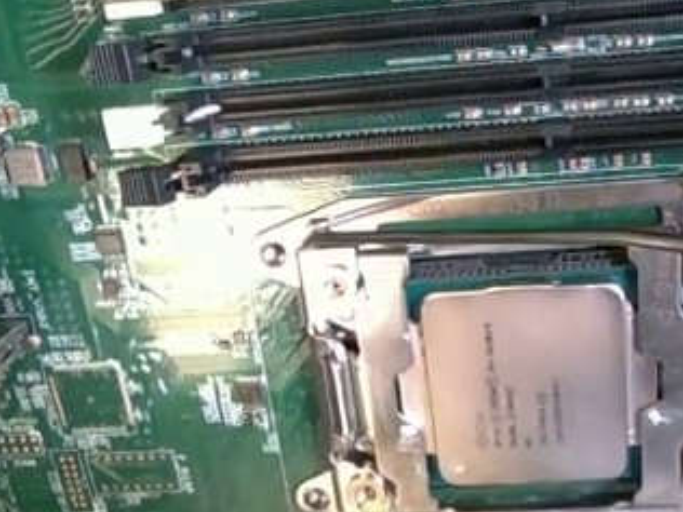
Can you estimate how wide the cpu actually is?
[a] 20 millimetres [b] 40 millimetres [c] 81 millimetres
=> [b] 40 millimetres
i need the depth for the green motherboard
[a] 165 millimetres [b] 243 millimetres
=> [a] 165 millimetres
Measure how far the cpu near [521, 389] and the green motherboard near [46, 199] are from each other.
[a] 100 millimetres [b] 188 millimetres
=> [a] 100 millimetres
